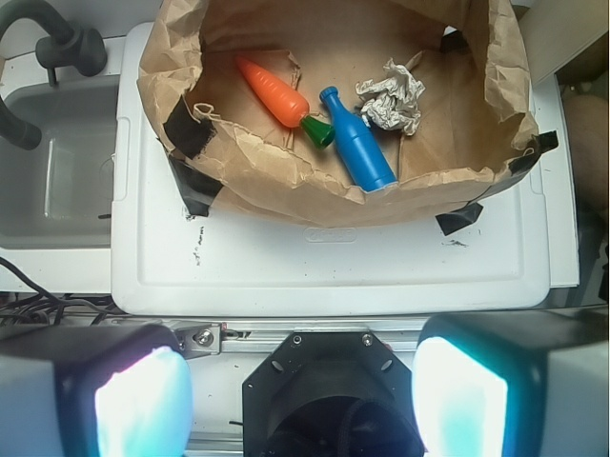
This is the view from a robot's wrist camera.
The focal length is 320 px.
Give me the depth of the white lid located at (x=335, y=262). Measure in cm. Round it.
28 centimetres
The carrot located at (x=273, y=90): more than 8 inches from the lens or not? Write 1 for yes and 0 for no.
1
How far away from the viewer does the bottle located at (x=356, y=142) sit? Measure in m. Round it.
0.27 metres
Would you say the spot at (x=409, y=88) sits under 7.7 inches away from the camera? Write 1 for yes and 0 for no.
0
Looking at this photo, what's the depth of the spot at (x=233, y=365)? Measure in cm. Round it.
28 centimetres
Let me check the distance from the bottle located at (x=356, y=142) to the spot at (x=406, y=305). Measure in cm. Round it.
15 centimetres
